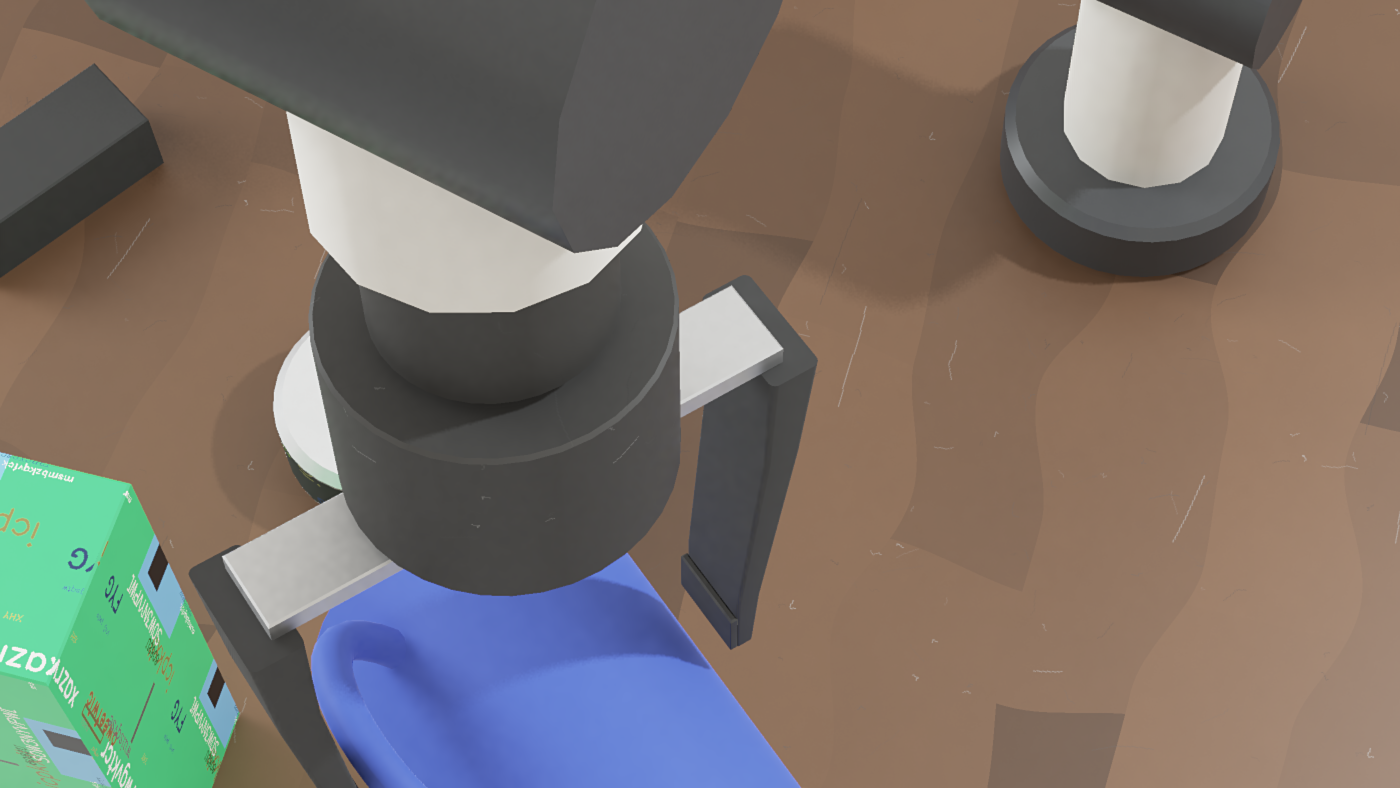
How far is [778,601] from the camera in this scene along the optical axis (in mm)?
1032

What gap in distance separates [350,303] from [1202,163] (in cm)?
61.6

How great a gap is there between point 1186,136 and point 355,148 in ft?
2.149

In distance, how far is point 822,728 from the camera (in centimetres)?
100.7

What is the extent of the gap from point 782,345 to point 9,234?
585 mm

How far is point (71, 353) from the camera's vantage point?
3.575 feet

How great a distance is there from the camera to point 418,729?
0.668 meters

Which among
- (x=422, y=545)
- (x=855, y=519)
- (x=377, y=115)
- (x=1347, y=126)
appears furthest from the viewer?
(x=1347, y=126)

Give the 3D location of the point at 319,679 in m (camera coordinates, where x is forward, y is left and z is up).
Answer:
(0.643, 0.090, -0.068)

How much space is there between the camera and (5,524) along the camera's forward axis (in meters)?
0.835

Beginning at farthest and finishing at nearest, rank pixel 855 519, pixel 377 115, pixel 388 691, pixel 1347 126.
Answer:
pixel 1347 126 > pixel 855 519 > pixel 388 691 > pixel 377 115

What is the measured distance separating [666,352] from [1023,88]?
1.991 ft

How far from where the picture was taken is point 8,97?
3.769 ft

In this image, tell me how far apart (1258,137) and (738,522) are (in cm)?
51.2

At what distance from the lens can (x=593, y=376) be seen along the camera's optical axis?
514 mm

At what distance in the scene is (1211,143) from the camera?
3.489 feet

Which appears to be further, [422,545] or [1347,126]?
[1347,126]

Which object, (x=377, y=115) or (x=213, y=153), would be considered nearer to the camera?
(x=377, y=115)

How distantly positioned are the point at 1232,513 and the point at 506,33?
0.705 meters

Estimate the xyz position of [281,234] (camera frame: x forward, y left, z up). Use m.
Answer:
(1.114, 0.172, 0.066)

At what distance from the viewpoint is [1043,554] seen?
1038 mm

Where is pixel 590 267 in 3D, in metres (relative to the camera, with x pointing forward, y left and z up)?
(0.472, 0.019, 0.022)
